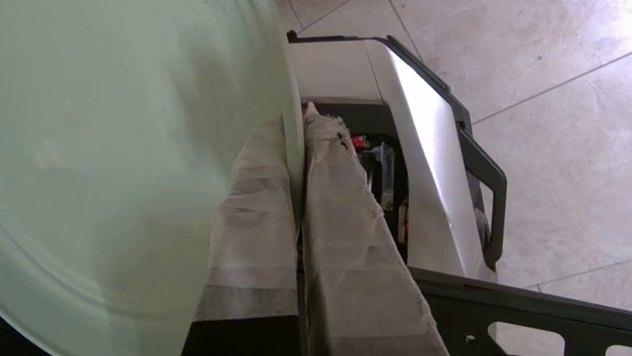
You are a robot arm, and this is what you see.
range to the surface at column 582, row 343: 10 in
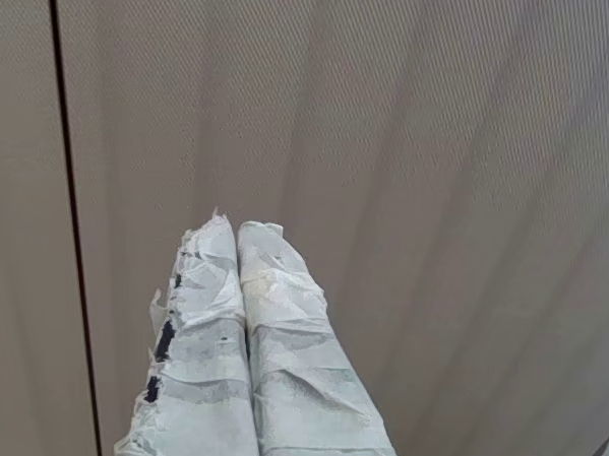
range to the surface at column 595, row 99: 14 in
